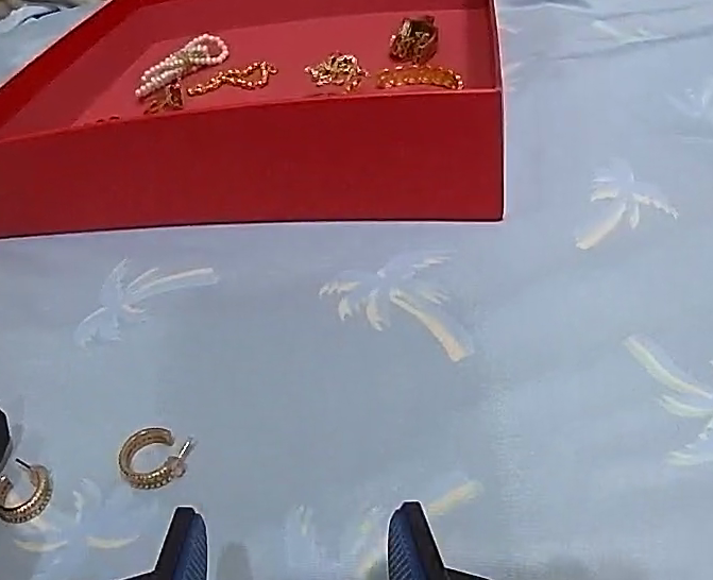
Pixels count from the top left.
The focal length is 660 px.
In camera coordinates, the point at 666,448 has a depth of 14.6 cm.
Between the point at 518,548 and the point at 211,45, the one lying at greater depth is the point at 211,45.
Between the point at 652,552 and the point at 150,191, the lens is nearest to the point at 652,552.
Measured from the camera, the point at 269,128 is 21.3 cm away.
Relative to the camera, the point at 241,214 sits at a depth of 24.0 cm.
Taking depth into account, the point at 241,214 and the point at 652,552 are 17.8 cm apart.
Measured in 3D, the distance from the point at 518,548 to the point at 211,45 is 34.7 cm.
